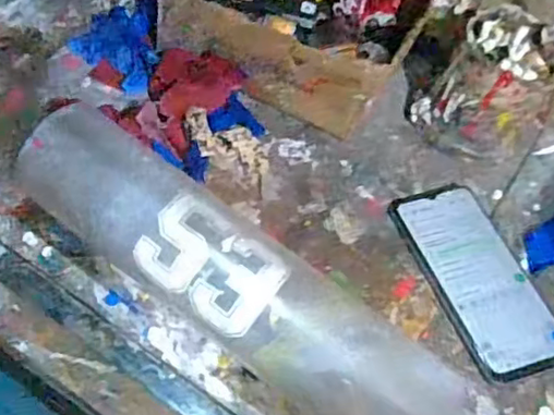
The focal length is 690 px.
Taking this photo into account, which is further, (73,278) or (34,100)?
(34,100)

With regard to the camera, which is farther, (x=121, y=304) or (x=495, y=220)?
(x=495, y=220)

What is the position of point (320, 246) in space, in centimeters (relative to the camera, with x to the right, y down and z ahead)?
(3.2, 3.1, 55.4)

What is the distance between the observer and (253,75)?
59.6 centimetres

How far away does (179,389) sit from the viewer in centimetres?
47.7

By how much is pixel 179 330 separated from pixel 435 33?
0.373 meters

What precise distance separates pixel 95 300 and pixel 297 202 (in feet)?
0.604

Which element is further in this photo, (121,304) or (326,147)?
(326,147)

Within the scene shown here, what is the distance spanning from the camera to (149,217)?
1.506 feet

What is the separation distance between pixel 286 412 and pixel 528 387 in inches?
6.87

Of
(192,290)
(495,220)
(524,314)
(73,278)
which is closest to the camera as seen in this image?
(192,290)

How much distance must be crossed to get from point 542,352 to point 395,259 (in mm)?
120

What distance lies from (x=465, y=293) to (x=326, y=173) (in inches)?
5.70

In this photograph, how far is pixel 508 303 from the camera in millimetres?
551

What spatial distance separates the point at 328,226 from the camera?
1.866 ft

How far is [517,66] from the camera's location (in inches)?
23.28

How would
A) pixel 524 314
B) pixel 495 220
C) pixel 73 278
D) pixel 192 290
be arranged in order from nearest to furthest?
pixel 192 290 → pixel 73 278 → pixel 524 314 → pixel 495 220

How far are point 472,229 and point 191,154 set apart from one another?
0.233 m

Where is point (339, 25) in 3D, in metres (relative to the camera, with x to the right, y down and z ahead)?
(0.058, -0.175, 0.681)

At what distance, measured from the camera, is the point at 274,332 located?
44.3 centimetres

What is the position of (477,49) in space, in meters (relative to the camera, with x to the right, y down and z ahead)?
(0.156, -0.126, 0.581)

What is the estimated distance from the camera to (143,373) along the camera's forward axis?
480mm

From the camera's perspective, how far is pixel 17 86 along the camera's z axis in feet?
1.930
